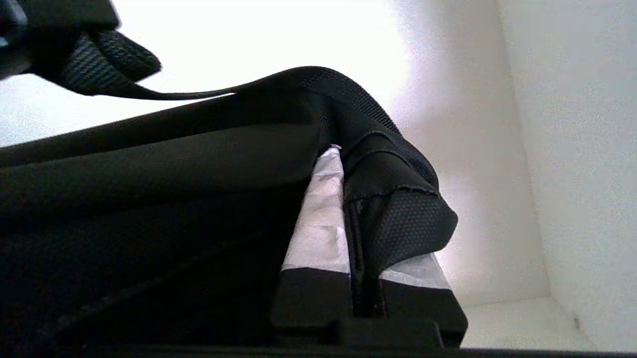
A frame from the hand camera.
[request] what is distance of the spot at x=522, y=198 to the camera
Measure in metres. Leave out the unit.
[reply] 0.415
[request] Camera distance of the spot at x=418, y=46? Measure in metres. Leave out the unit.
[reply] 0.389
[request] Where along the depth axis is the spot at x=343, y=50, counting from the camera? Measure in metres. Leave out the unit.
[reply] 0.399
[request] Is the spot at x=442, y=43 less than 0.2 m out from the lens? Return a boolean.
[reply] false
